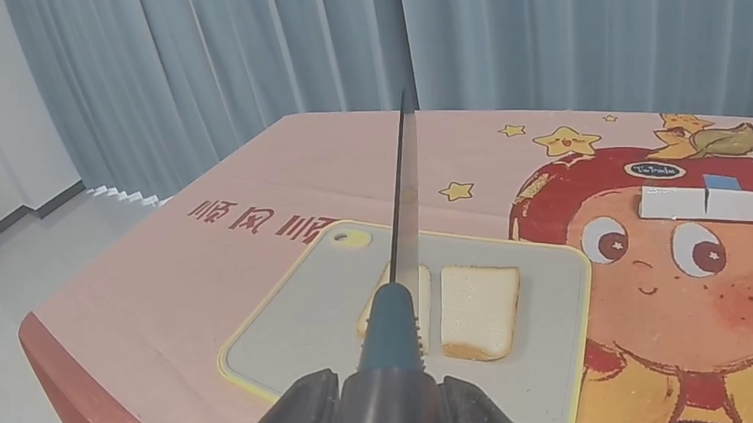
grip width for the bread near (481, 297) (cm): 5.4
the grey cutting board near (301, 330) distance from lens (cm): 29.8
